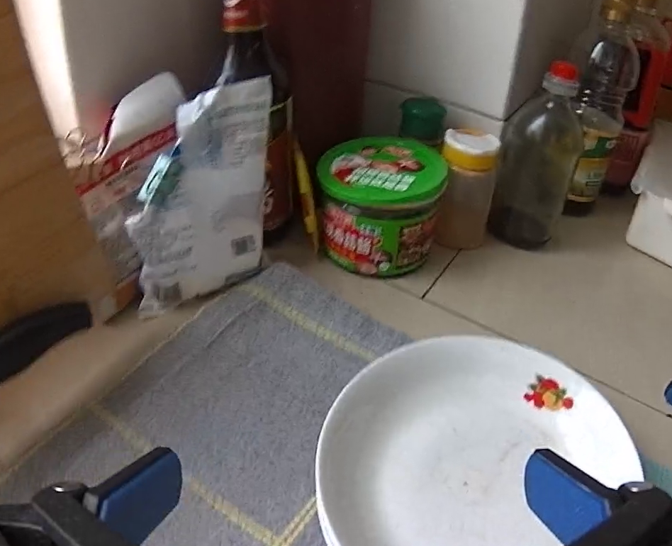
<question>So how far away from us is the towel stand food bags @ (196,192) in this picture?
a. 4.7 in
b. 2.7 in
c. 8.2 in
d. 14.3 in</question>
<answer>d</answer>
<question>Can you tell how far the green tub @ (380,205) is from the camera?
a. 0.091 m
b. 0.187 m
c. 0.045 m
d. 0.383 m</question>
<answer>d</answer>
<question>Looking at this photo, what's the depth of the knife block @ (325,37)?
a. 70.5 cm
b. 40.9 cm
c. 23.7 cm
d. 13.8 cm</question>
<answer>b</answer>
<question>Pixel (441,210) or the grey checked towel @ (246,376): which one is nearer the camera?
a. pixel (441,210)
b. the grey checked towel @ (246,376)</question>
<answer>b</answer>
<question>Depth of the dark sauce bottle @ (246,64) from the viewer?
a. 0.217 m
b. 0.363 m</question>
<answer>b</answer>
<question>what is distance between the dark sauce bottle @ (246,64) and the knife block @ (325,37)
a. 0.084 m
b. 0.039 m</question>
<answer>a</answer>
